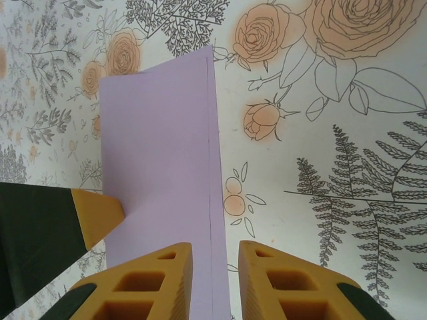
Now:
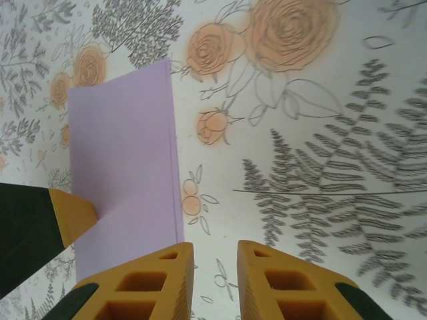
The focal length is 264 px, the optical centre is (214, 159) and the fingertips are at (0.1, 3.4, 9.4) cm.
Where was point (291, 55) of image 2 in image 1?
[362, 39]
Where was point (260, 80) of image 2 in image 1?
[321, 69]
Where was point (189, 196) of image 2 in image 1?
[233, 195]
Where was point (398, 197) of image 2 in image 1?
out of view
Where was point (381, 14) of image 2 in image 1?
out of view
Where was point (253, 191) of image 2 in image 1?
[309, 193]
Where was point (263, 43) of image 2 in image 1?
[327, 25]
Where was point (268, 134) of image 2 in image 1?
[329, 130]
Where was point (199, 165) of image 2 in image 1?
[244, 162]
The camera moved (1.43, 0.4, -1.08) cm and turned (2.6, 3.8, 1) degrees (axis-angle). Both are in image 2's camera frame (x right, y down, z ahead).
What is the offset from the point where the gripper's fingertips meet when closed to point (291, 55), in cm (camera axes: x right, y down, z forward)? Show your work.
Match in image 1: (362, 39)
Lens distortion: small
Corrected for the turn = (362, 39) rotated by (-2.6, -3.8, -1) degrees = (335, 55)
Disparity in x = 335 - 291 = 44 px
Pixels from centre = 335 - 214 = 121 px
Depth = (focal length · move right - pixels from centre · move ahead) / disparity = (264 · 1.43 - 121 · (-1.08)) / 44 = (377.52 - (-130.68)) / 44 = 508.2 / 44 = 11.5 cm
Right of the camera = (x - centre x) · depth / focal length = (291 - 214) · 11.5 / 264 = 3.4 cm
Down from the camera = (y - centre y) · depth / focal length = (55 - 159) · 11.5 / 264 = -4.5 cm
From the fingertips = (right, down, depth) - fingertips = (3.4, -4.5, 11.5) - (0.1, 3.4, 9.4) = (3.3, -7.9, 2.1) cm
If I closed now, would that point be between the fingertips? no
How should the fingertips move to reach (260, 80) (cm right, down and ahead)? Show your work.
Match in image 1: (321, 69)
Lens distortion: small
Corrected for the turn = (321, 69) rotated by (-2.6, -3.8, -1) degrees = (298, 83)
Disparity in x = 298 - 260 = 38 px
Pixels from centre = 298 - 214 = 84 px
Depth = (focal length · move right - pixels from centre · move ahead) / disparity = (264 · 1.43 - 84 · (-1.08)) / 38 = (377.52 - (-90.72)) / 38 = 468.24 / 38 = 12.3 cm
Right of the camera = (x - centre x) · depth / focal length = (260 - 214) · 12.3 / 264 = 2.1 cm
Down from the camera = (y - centre y) · depth / focal length = (80 - 159) · 12.3 / 264 = -3.7 cm
From the fingertips = (right, down, depth) - fingertips = (2.1, -3.7, 12.3) - (0.1, 3.4, 9.4) = (2.0, -7.1, 2.9) cm
If I closed now, would that point be between the fingertips? no
